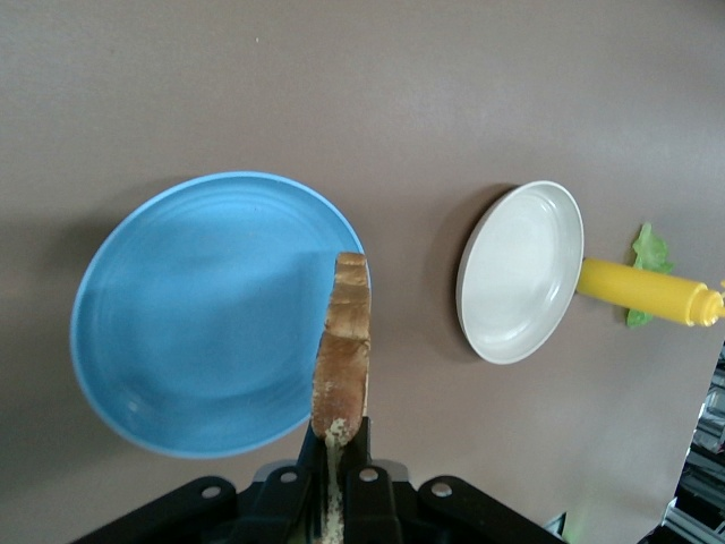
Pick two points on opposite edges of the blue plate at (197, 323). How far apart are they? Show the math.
Actual size: about 19.3 cm
Opposite edges: (161, 451), (252, 172)
Apparent size = sqrt((252 - 161)^2 + (451 - 172)^2) = 293 px
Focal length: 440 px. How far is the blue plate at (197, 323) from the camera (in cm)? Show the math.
Distance = focal length * actual size / apparent size = 440 * 19.3 / 293 = 29.0 cm
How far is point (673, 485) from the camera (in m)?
1.152
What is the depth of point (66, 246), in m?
0.250
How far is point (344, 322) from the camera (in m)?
0.155
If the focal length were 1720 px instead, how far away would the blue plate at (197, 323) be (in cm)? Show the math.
Distance = focal length * actual size / apparent size = 1720 * 19.3 / 293 = 113.3 cm
